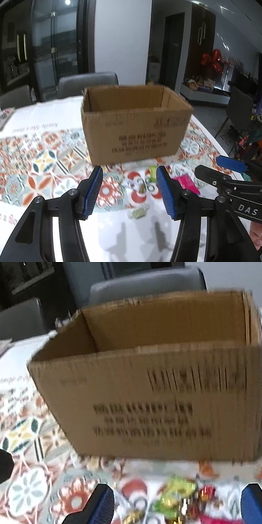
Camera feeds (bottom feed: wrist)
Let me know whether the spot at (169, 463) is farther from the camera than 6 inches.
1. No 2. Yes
2
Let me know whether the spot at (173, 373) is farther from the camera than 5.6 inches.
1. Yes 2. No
1
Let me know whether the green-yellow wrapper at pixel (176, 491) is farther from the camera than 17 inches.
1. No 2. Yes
1
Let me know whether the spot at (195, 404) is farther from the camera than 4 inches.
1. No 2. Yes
2
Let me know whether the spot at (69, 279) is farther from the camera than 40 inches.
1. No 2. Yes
2
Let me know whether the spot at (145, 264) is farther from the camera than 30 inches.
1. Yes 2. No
1
